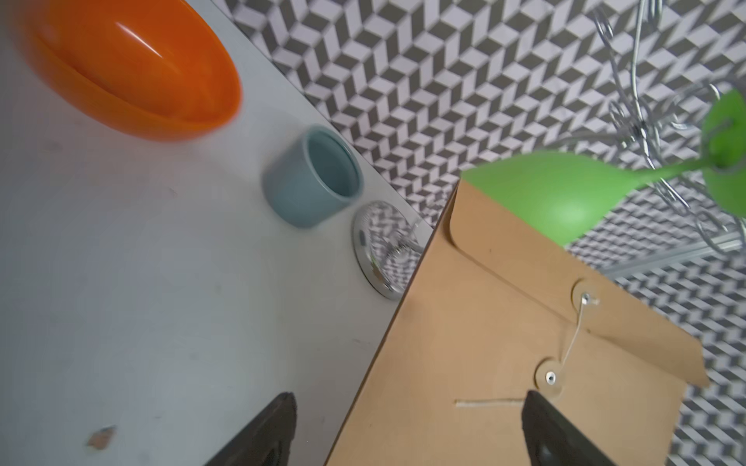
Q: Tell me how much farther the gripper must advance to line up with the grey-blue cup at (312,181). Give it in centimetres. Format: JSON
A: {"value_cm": 20.2}
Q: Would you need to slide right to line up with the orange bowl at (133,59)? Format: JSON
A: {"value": false}
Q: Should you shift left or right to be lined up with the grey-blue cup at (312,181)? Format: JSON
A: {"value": "left"}
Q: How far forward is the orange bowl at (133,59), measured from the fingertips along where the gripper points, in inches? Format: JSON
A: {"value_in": 8.2}
